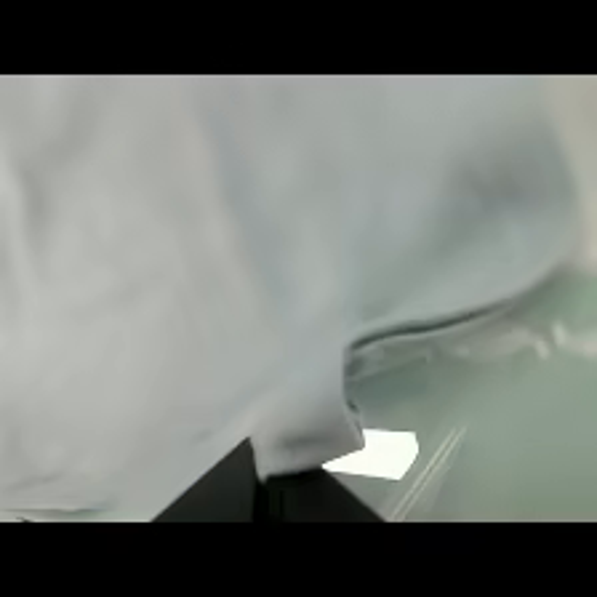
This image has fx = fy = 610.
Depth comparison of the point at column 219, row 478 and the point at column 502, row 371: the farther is the point at column 502, row 371.
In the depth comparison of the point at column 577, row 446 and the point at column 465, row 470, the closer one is the point at column 577, row 446.
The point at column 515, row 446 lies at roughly 0.211 m from the camera.
